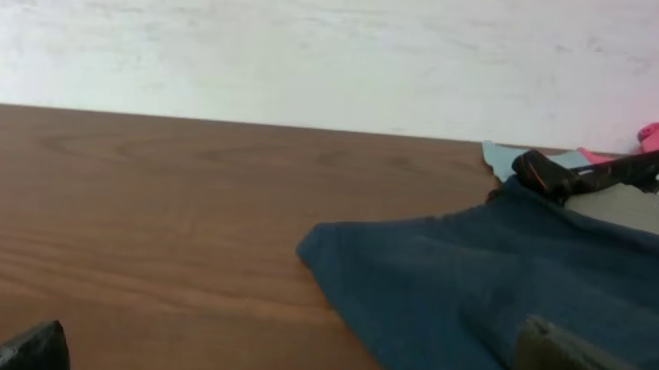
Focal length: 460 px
Q: what depth is the blue cloth seen at 435,282 at
A rough figure will do. Tell me briefly.
A: 327 mm.
Q: Does the blue cloth seen at 435,282 lie on the left-hand or right-hand side of the gripper? Tell me briefly.
A: Right.
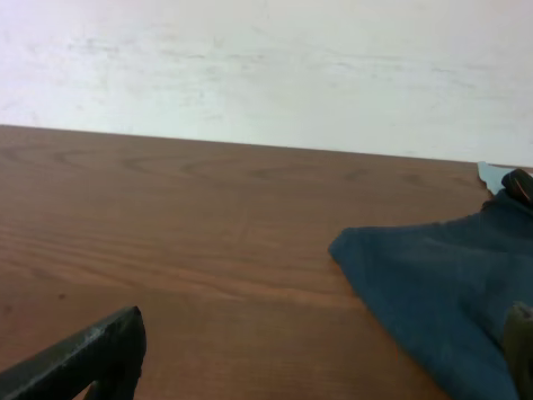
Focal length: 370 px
Q: what depth is the blue cloth seen at 440,276 at
A rough figure will do. Tell me briefly.
A: 326 mm.
Q: Does the blue cloth seen at 440,276 lie on the left-hand or right-hand side of the gripper? Tell me briefly.
A: Right.
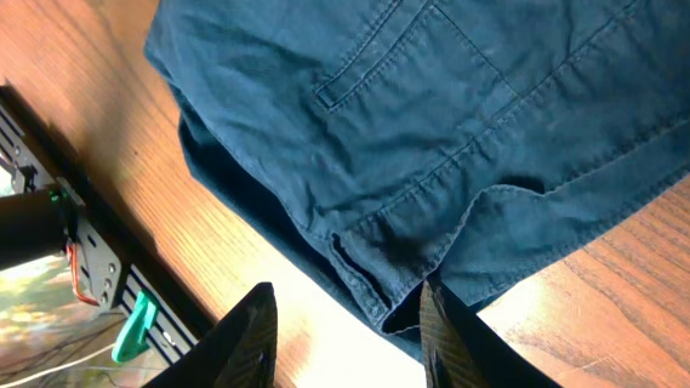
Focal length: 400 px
Q: what depth is the blue cloth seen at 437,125 at
A rough figure will do. Tell me briefly.
A: 174 mm.
Q: Does the blue cloth lie on the left-hand or right-hand side of the gripper? Tell me briefly.
A: Right.
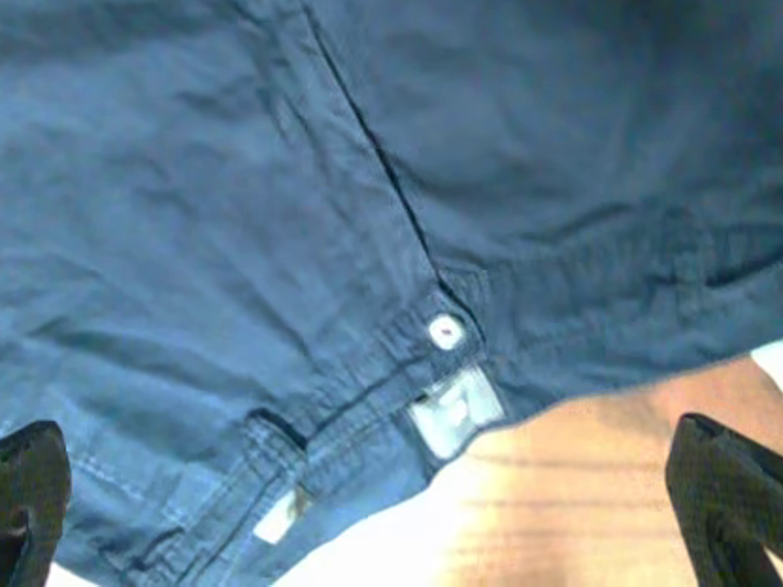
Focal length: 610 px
Q: what depth is the cloth seen at 240,174 at
A rough figure will do. Tell me briefly.
A: 279 mm.
Q: Does the button seen at 446,329 lie on the left-hand or right-hand side of the gripper? Tell me briefly.
A: Right.
